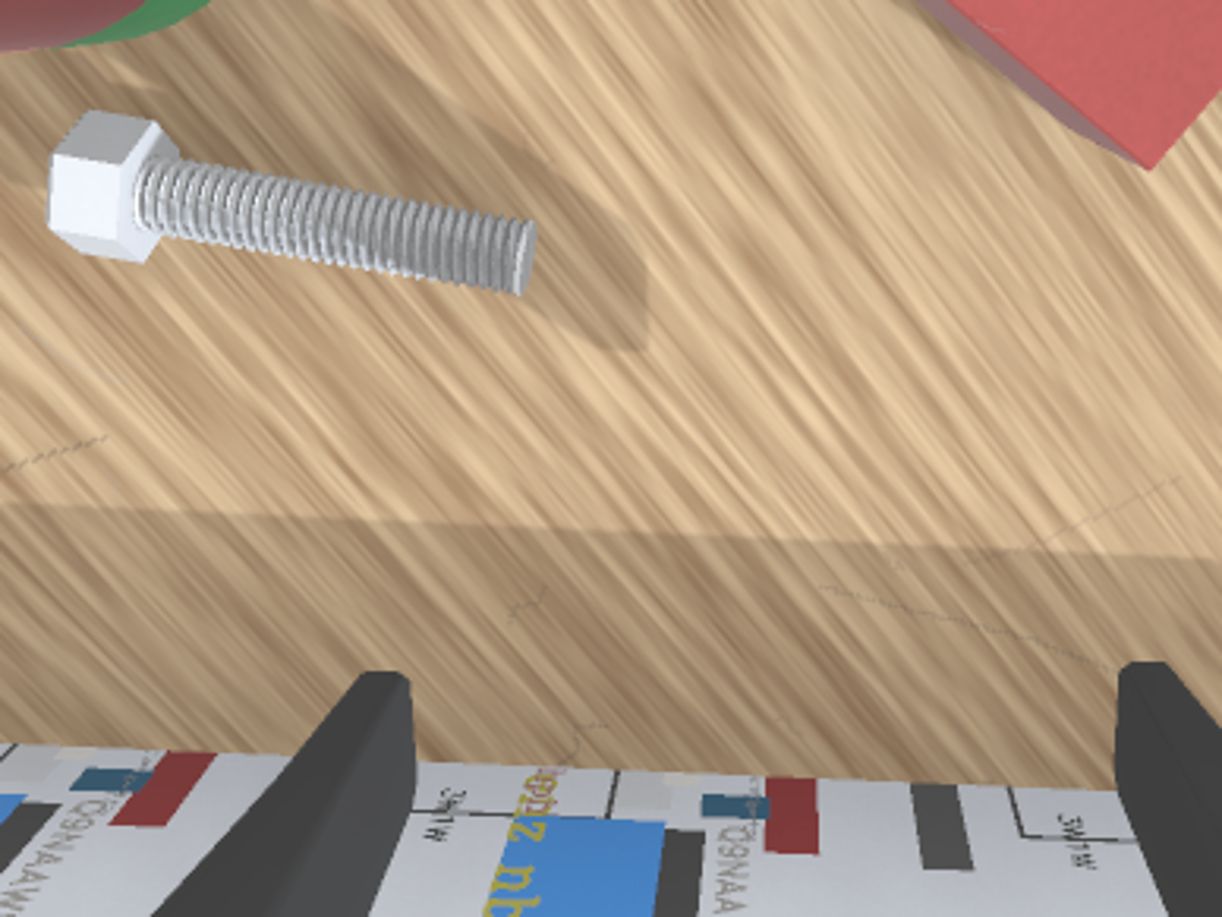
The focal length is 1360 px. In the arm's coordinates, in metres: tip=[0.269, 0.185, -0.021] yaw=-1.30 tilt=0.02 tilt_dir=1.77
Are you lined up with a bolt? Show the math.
Bolt: at (155, 193)
Spot straight below the gripper: (771, 570)
Gap right in the image: about -0.058 m
Gap up in the image: about 0.044 m
Image right, in the arm's axes = (cos(yaw), sin(yaw)) = (cos(-1.30), sin(-1.30)) = (0.267, -0.964)
Image up, in the arm's axes = (-sin(yaw), cos(yaw)) = (0.964, 0.267)
Move = gap right * image right + gap up * image up = -0.058 * (0.267, -0.964) + 0.044 * (0.964, 0.267) = (0.027, 0.068) m
Goal = tip + move = (0.269, 0.185) + (0.027, 0.068) = (0.296, 0.253) m
Distance to move = sqrt(0.027^2 + 0.068^2) = 0.073 m
Lined up (within 0.02 m)? 0.073 >= 0.02, so no
